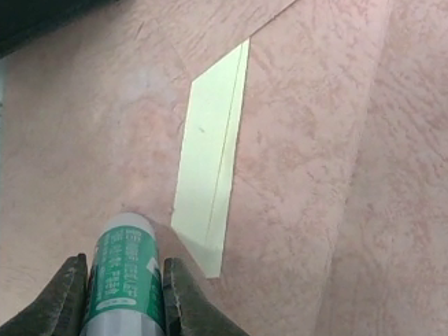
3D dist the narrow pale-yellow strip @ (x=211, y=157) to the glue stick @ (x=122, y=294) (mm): 60
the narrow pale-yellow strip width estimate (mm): 16
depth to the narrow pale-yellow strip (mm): 163
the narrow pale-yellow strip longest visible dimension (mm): 61
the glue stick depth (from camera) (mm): 120
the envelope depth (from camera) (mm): 151
